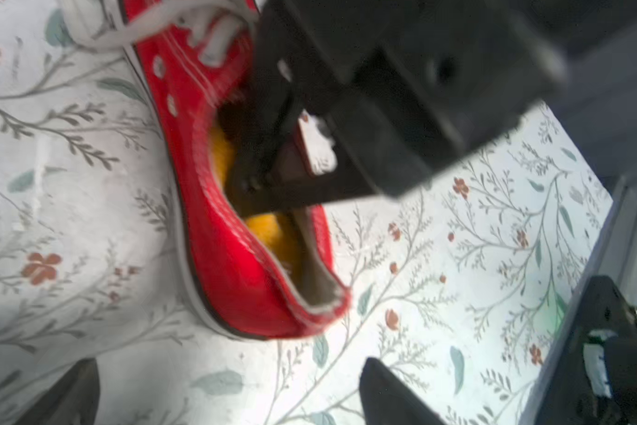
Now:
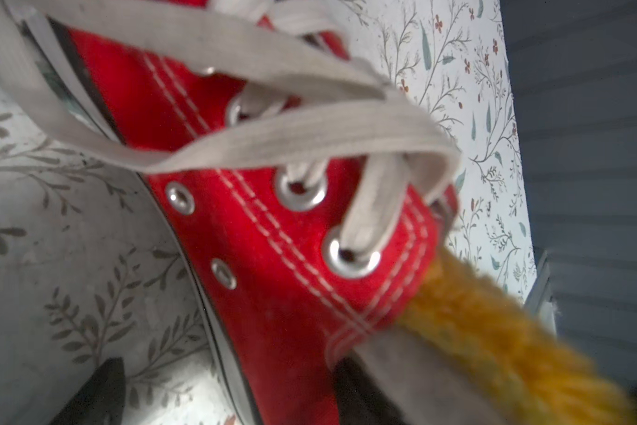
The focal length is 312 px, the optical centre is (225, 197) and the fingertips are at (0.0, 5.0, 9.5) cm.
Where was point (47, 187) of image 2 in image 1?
[126, 137]
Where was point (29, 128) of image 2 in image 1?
[114, 109]
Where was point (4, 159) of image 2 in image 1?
[104, 124]
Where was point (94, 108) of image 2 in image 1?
[139, 81]
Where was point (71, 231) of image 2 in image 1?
[142, 159]
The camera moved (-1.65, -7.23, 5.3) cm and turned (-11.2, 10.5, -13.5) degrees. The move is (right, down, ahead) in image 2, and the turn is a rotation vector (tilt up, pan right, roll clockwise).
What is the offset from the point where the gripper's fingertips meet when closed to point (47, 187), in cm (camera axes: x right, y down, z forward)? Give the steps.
Same point in image 1: (126, 137)
Lens distortion: small
Without the rotation = (126, 137) rotated by (11.2, -10.5, 13.5) degrees = (77, 30)
Shift in y = 30 - 187 = -157 px
Pixels from centre = 30 - 197 = -167 px
Depth = (focal length * move down - pixels from centre * move ahead) / shift = (312 * (-7.23) - (-167) * 5.3) / (-157) = (-2255.76 - (-885.1)) / (-157) = -1370.66 / (-157) = 8.7 cm
Right of the camera = (x - centre x) * depth / focal length = (47 - 225) * 8.7 / 312 = -5.0 cm
Down from the camera = (y - centre y) * depth / focal length = (187 - 197) * 8.7 / 312 = -0.3 cm
Offset = (right, down, depth) - fingertips = (-5.0, -0.3, 8.7) - (0.0, 5.0, 9.5) = (-5.0, -5.3, -0.8) cm
Between the fingers? no
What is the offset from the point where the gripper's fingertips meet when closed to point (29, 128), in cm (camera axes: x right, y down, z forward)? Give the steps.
Same point in image 1: (114, 109)
Lens distortion: small
Without the rotation = (114, 109) rotated by (11.2, -10.5, 13.5) degrees = (67, -9)
Shift in y = -9 - 128 = -137 px
Pixels from centre = -9 - 197 = -206 px
Depth = (focal length * move down - pixels from centre * move ahead) / shift = (312 * (-7.23) - (-206) * 5.3) / (-137) = (-2255.76 - (-1091.8)) / (-137) = -1163.96 / (-137) = 8.5 cm
Right of the camera = (x - centre x) * depth / focal length = (29 - 225) * 8.5 / 312 = -5.3 cm
Down from the camera = (y - centre y) * depth / focal length = (128 - 197) * 8.5 / 312 = -1.9 cm
Offset = (right, down, depth) - fingertips = (-5.3, -1.9, 8.5) - (0.0, 5.0, 9.5) = (-5.3, -6.9, -1.0) cm
Between the fingers? no
